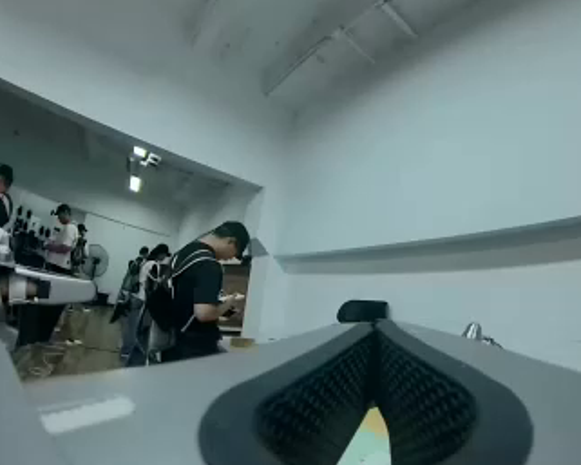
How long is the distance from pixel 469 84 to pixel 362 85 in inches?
41.21

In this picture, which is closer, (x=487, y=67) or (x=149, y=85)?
(x=487, y=67)

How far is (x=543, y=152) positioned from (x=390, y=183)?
2.927 ft

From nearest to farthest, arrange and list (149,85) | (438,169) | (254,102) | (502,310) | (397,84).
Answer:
(502,310), (438,169), (397,84), (149,85), (254,102)

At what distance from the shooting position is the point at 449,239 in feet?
3.966

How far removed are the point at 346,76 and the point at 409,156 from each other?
1.306 meters

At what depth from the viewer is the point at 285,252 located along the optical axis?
8.043 feet

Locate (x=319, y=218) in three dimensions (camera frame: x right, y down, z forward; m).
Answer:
(0.218, -0.110, 2.122)

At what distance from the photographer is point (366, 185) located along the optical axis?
5.699 feet

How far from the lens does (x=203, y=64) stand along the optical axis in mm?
2460

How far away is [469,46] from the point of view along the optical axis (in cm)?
118.1

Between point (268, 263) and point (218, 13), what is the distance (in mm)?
2243

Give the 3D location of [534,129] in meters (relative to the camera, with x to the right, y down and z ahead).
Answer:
(1.058, -0.441, 0.830)

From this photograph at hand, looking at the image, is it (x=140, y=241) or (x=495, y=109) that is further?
(x=140, y=241)

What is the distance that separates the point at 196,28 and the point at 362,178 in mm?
2189

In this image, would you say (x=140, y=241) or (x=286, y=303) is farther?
(x=140, y=241)

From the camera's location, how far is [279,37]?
2188 mm

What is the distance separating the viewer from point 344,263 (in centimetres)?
197.3

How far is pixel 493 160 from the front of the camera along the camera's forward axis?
99.9 centimetres

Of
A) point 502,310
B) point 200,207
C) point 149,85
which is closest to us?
point 502,310

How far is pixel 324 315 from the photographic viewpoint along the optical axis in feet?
6.716

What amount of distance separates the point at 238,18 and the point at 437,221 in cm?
235.0

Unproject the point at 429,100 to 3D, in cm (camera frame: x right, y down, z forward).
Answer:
(82.4, -81.3, 139.6)
